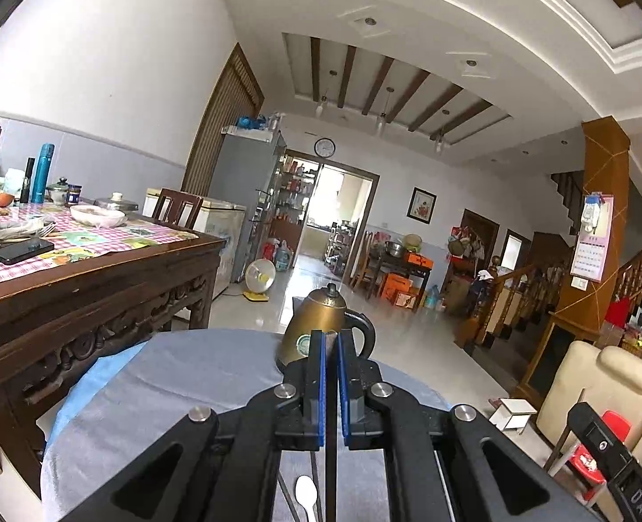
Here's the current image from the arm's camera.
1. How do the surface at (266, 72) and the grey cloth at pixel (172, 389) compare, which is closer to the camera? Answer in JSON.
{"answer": "grey cloth at pixel (172, 389)"}
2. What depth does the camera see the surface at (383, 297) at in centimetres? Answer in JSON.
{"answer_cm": 448}
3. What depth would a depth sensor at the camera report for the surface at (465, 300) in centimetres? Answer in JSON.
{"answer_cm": 443}
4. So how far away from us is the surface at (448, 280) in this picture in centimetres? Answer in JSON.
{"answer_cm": 491}
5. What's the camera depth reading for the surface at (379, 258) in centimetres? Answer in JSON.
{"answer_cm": 423}
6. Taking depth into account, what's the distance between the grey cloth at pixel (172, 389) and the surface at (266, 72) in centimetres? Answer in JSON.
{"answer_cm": 375}
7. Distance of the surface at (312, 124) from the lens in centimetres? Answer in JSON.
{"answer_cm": 452}
